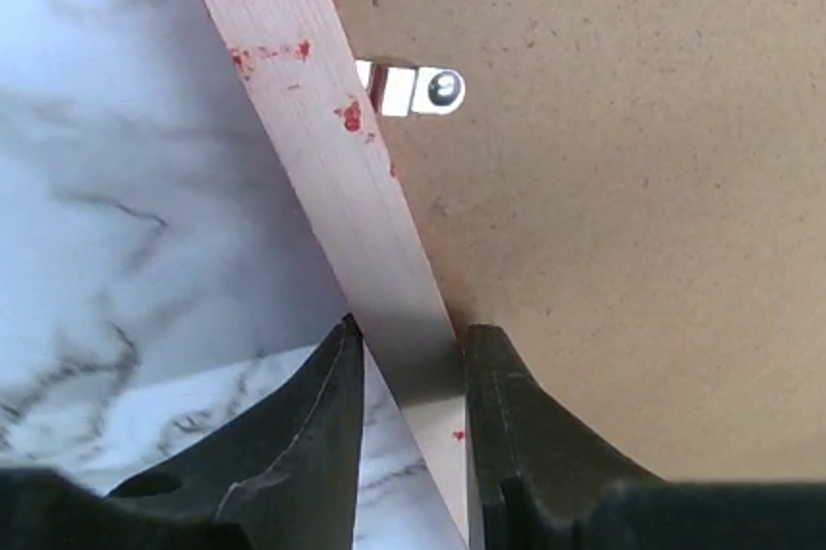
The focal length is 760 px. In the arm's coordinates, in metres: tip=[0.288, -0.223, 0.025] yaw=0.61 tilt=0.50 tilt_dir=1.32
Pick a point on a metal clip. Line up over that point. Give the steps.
Metal clip: pixel (400, 87)
Going straight down, the gripper lands at: (422, 345)
Offset right in the image ≈ -0.001 m
Offset up in the image ≈ 0.051 m
Image right, in the arm's axes = (cos(yaw), sin(yaw)) = (cos(0.61), sin(0.61)) = (0.820, 0.573)
Image up, in the arm's axes = (-sin(yaw), cos(yaw)) = (-0.573, 0.820)
Move = offset right · image right + offset up · image up = -0.001 · (0.820, 0.573) + 0.051 · (-0.573, 0.820) = (-0.030, 0.041) m
New position = tip + move = (0.288, -0.223) + (-0.030, 0.041) = (0.258, -0.182) m
Length of the move = √((-0.030)² + 0.041²) = 0.051 m
Lined up to begin with (within 0.02 m)? 0.051 ≥ 0.02, so no
